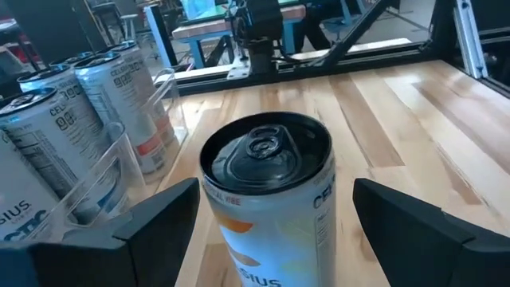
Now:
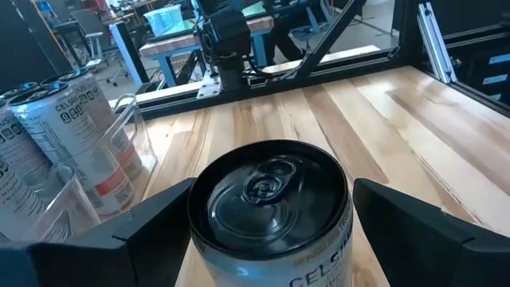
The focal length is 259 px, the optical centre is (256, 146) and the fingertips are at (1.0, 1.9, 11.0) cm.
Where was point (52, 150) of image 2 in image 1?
[104, 110]
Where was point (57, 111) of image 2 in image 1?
[112, 76]
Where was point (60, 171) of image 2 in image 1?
[111, 128]
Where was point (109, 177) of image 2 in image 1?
[148, 140]
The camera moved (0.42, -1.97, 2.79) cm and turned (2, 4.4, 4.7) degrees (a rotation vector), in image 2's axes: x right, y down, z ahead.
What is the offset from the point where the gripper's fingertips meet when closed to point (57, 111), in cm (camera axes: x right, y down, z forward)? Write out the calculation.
In image 1: (112, 76)
Lens distortion: small
Without the rotation = (112, 76) rotated by (-2, -4.4, -4.7) degrees = (81, 96)
Disparity in x = 81 - 57 = 24 px
Pixels from centre = 81 - 256 = -175 px
Depth = (focal length * move right - pixels from centre * move ahead) / disparity = (259 * 0.42 - (-175) * 2.79) / 24 = (108.78 - (-488.25)) / 24 = 597.03 / 24 = 24.9 cm
Right of the camera ~ -19.4 cm
Down from the camera ~ -3.4 cm
Offset = (right, down, depth) - fingertips = (-19.4, -3.4, 24.9) - (1.0, 1.9, 11.0) = (-20.4, -5.3, 13.9) cm
Between the fingers? no
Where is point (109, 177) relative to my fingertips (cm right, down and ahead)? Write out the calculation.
In image 1: (148, 140)
Lens distortion: small
Without the rotation = (148, 140) rotated by (-2, -4.4, -4.7) degrees = (124, 159)
Disparity in y = 159 - 177 = -18 px
Pixels from centre = 159 - 146 = 13 px
Depth = (focal length * move down - pixels from centre * move ahead) / disparity = (259 * (-1.97) - 13 * 2.79) / (-18) = (-510.23 - 36.27) / (-18) = -546.5 / (-18) = 30.4 cm
Right of the camera ~ -17.5 cm
Down from the camera ~ 3.7 cm
Offset = (right, down, depth) - fingertips = (-17.5, 3.7, 30.4) - (1.0, 1.9, 11.0) = (-18.5, 1.8, 19.4) cm
Between the fingers? no
